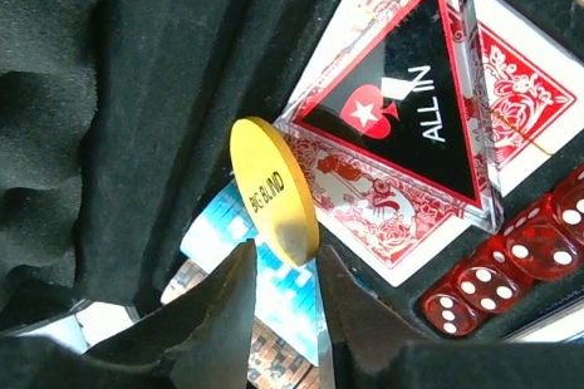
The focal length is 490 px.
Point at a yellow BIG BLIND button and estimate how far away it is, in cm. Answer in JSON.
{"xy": [270, 181], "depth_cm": 13.7}
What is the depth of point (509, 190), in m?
0.128
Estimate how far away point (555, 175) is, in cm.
12.6
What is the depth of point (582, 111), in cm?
10.9
